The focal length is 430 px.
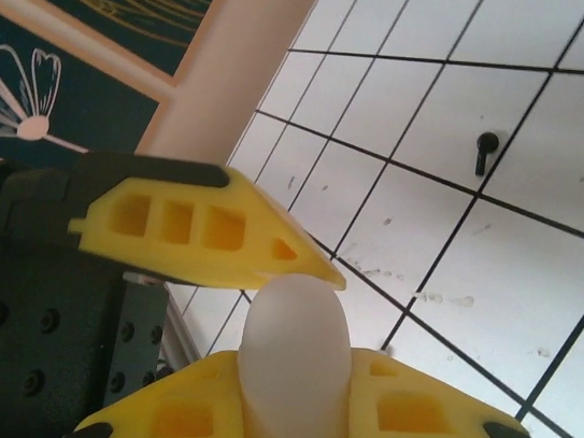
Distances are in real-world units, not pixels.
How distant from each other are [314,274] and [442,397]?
39 millimetres

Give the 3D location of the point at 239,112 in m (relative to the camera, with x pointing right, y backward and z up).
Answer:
(-0.086, -0.693, 0.174)

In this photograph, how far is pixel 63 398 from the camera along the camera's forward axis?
0.11 m

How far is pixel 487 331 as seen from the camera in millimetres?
268

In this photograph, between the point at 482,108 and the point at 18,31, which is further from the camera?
the point at 18,31

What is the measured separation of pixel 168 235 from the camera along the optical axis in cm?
10.5

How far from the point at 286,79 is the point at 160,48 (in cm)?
19.4

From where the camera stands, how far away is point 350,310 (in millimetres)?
360

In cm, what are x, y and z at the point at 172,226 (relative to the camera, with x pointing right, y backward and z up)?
(-3.0, -10.5, -0.2)

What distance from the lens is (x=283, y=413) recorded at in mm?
71

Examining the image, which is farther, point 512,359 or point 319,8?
point 319,8

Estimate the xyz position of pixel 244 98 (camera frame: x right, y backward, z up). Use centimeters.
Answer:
(-7.7, -69.1, 19.6)

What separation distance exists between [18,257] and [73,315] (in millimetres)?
21

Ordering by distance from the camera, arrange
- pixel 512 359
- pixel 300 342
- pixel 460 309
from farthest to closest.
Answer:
pixel 460 309 → pixel 512 359 → pixel 300 342

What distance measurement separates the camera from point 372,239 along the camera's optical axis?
1.216 feet

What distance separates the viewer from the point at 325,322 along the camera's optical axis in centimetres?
7.7

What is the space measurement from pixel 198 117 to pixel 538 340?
566mm

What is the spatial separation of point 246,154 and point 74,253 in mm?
509

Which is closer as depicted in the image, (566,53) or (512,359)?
(512,359)

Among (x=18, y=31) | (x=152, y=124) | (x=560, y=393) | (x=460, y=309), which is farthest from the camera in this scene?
(x=152, y=124)

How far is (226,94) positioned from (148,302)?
1.931 ft

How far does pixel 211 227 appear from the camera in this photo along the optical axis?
103mm

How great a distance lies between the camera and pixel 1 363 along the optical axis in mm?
104
